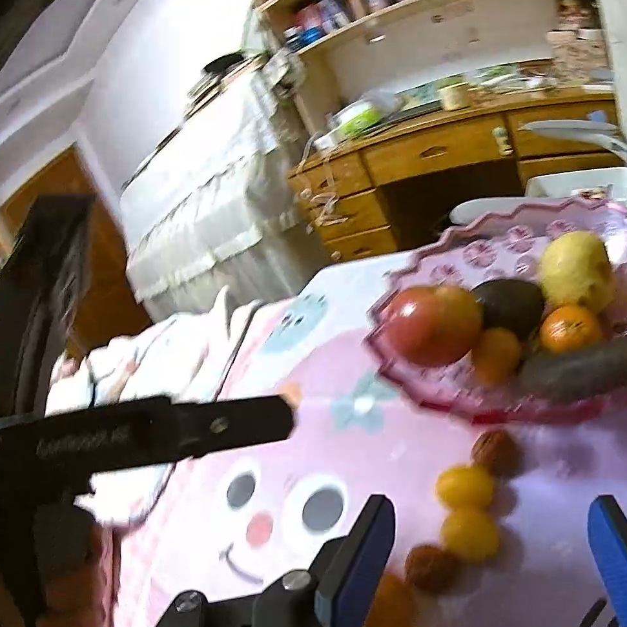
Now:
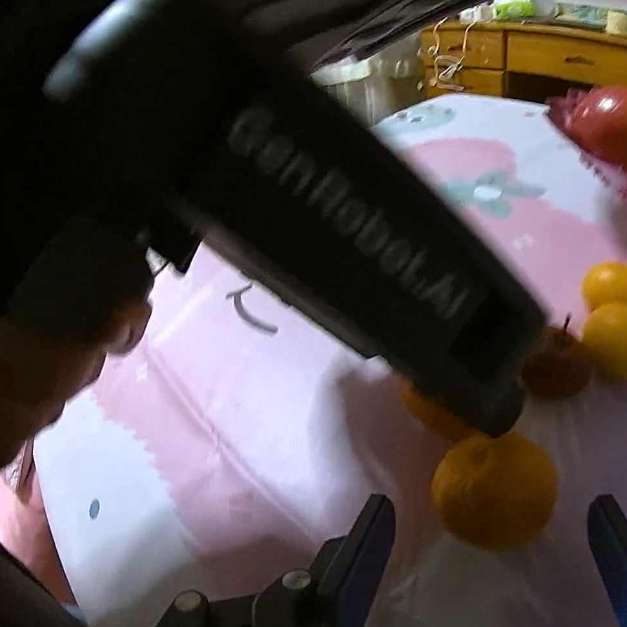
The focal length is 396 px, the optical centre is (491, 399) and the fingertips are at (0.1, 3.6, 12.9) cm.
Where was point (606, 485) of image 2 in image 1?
out of view
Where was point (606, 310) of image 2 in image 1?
[453, 517]
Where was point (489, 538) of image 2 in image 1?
out of view
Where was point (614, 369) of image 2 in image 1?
[472, 560]
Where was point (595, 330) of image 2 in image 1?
[449, 537]
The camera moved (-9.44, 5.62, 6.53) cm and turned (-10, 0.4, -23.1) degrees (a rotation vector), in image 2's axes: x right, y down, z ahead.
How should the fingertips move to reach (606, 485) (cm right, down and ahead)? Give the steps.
Same point in image 1: out of view, so can't triangulate
Depth ≈ 15.1 cm
Right of the camera ≈ 4.6 cm
Down from the camera ≈ 3.4 cm
Offset = (right, down, depth) - fingertips = (4.6, 3.4, 15.1) - (0.1, 3.6, 12.9) = (4.5, -0.2, 2.2) cm
Between the fingers? no
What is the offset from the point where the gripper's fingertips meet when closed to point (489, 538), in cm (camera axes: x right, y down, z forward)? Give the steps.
Same point in image 1: out of view, so can't triangulate
Depth ≈ 11.7 cm
Right of the camera ≈ -0.1 cm
Down from the camera ≈ 4.3 cm
Offset = (right, down, depth) - fingertips = (-0.1, 4.3, 11.7) - (0.1, 3.6, 12.9) = (-0.2, 0.7, -1.2) cm
Between the fingers? yes
